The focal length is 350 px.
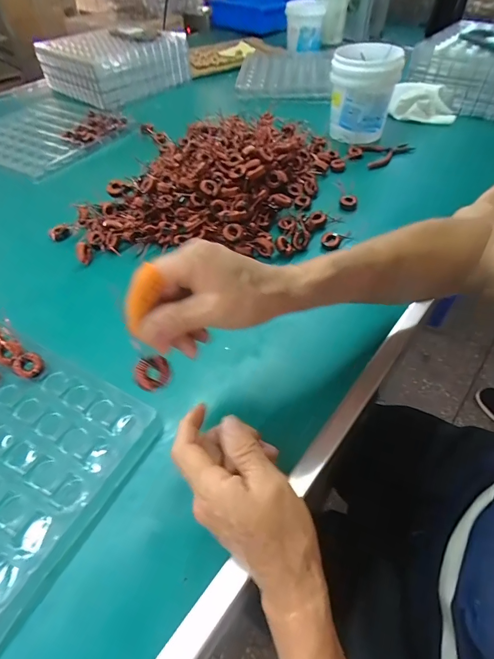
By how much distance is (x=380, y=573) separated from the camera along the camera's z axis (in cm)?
40.3

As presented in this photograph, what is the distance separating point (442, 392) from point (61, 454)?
1.162 meters

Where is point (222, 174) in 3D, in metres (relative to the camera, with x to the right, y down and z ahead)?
(-0.038, -0.234, 0.529)

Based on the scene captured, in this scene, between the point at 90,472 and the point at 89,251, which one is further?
the point at 89,251

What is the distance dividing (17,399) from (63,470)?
0.097 m

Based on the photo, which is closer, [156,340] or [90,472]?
[156,340]

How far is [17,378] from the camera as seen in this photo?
0.365 metres

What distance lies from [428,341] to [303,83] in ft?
3.008

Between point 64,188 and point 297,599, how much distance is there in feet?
2.165

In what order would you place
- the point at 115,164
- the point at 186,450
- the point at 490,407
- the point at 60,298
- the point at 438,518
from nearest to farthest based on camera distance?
the point at 186,450, the point at 438,518, the point at 60,298, the point at 115,164, the point at 490,407

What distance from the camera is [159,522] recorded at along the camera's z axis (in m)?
0.285

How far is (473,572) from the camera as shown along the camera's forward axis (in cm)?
31.3

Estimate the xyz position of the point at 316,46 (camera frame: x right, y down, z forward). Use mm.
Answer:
(200, -809, 1004)

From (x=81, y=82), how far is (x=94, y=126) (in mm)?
178

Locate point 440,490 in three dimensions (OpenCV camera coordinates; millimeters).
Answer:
(234, 195, 426)

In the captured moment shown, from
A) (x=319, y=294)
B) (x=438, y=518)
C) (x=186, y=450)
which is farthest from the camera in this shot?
(x=438, y=518)

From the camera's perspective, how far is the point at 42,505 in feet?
0.945

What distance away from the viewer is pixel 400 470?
1.486 feet

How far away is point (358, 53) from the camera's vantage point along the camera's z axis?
634mm

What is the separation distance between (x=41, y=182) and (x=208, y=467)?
24.92 inches

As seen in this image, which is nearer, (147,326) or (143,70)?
(147,326)

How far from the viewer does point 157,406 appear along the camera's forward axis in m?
0.349

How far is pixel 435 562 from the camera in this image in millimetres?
390
